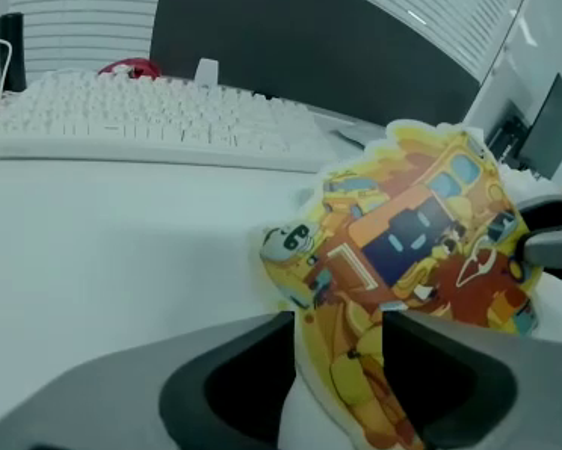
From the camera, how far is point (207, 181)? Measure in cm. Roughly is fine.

Somewhere near 20 centimetres.

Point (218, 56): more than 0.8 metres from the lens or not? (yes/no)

No.

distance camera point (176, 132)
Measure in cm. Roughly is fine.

The depth is 20 centimetres.

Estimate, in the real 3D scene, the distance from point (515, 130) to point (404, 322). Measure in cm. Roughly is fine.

Straight line: 74 centimetres.

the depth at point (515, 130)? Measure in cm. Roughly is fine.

About 39 centimetres.

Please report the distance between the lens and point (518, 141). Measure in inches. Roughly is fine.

16 inches from the camera.

